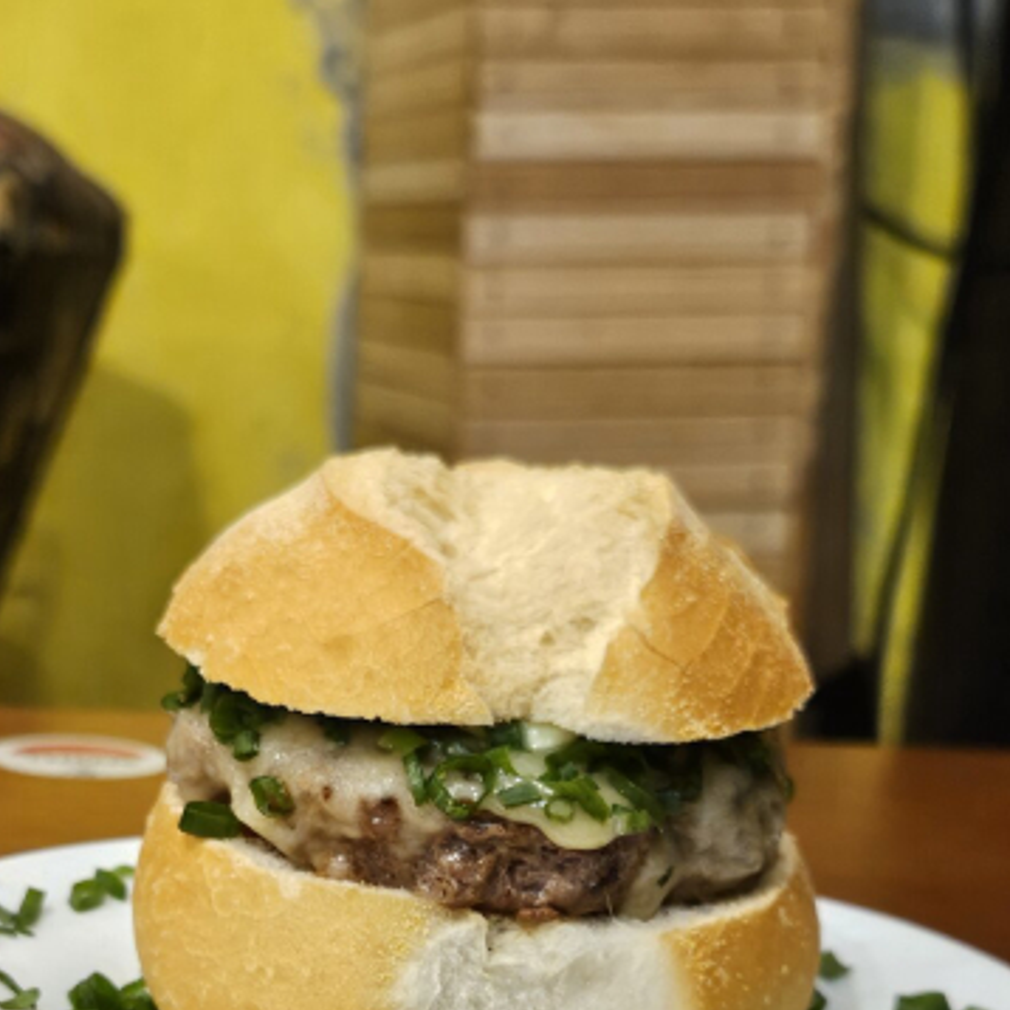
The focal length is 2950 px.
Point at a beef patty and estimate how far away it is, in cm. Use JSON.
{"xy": [483, 844], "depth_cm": 44.7}
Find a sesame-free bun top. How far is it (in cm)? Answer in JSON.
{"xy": [489, 602], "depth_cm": 46.1}
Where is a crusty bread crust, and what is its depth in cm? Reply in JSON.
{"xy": [461, 994], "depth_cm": 44.6}
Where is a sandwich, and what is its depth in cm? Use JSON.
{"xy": [475, 805], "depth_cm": 44.4}
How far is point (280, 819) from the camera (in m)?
0.459
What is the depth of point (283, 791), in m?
0.458
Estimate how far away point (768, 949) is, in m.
0.466
